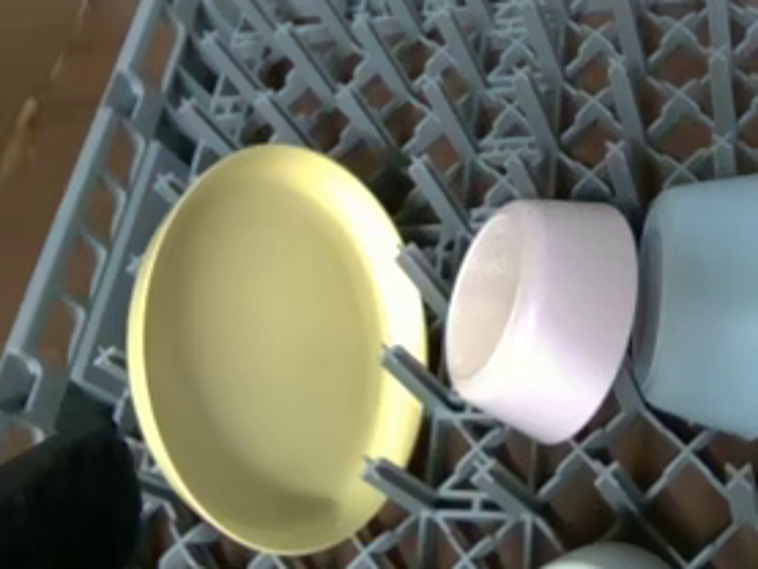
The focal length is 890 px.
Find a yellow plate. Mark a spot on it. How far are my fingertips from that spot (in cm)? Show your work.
Where the fingertips would meet: at (503, 473), depth ≈ 9.5 cm
Yellow plate: at (277, 296), depth ≈ 42.6 cm
Ahead = object depth - fingertip depth = 42.6 - 9.5 = 33.1 cm
Right of the fingertips ≈ -11.2 cm
Down from the fingertips ≈ 3.2 cm
Straight-line distance = sqrt(ahead^2 + right^2 + down^2) = sqrt(33.1^2 + (-11.2)^2 + 3.2^2) = 35.1 cm
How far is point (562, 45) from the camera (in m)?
0.593
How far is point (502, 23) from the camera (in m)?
0.615
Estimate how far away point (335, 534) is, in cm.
40.4
